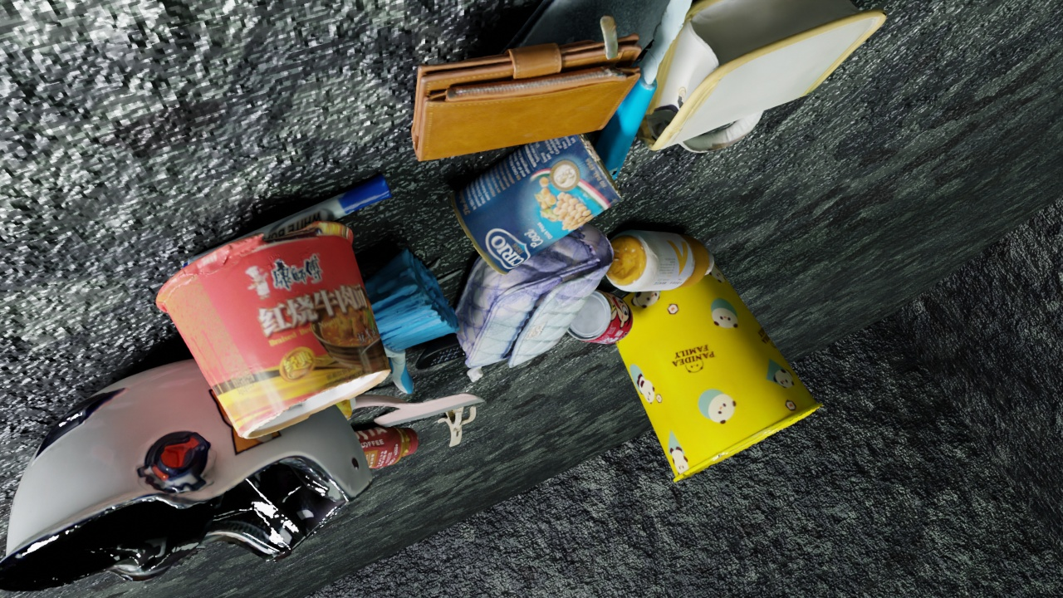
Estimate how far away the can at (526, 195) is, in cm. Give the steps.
Edges: (469, 238), (599, 157)
Real span ~ 11.6 cm
Span in pixels = sqrt((599 - 469)**2 + (238 - 157)**2) = 153 px
Focal length ~ 760 px
Depth = focal length * real span / span in pixels = 760 * 11.6 / 153 = 57.6 cm
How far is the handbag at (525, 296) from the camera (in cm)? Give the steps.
Edges: (456, 310), (612, 261)
Real span ~ 17.0 cm
Span in pixels = sqrt((612 - 456)**2 + (310 - 261)**2) = 164 px
Depth = focal length * real span / span in pixels = 760 * 17.0 / 164 = 78.8 cm
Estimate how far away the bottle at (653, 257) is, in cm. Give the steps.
Edges: (612, 261), (713, 261)
Real span ~ 11.8 cm
Span in pixels = 713 - 612 = 101 px
Depth = focal length * real span / span in pixels = 760 * 11.8 / 101 = 88.8 cm
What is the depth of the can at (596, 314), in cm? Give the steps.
Edges: (613, 294), (582, 341)
Real span ~ 7.2 cm
Span in pixels = sqrt((613 - 582)**2 + (341 - 294)**2) = 56 px
Depth = focal length * real span / span in pixels = 760 * 7.2 / 56 = 97.7 cm
